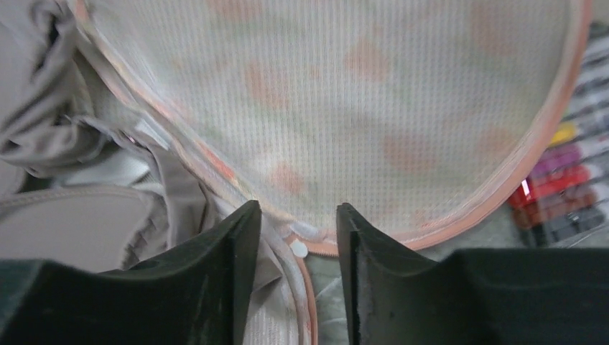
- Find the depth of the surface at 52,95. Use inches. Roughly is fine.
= 6
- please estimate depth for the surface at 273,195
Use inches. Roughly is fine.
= 7
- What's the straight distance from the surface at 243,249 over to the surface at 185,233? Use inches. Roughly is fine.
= 2
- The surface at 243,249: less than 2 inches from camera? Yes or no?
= no
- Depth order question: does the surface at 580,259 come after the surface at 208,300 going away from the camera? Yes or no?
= no
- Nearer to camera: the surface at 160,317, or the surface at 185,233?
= surface at 160,317
